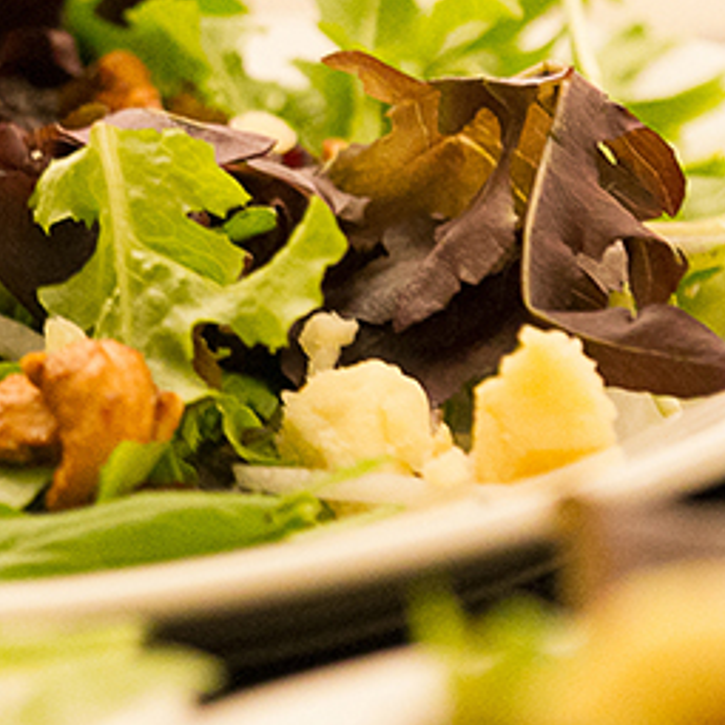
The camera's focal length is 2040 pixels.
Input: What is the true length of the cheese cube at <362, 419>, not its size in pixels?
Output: 0.7 in
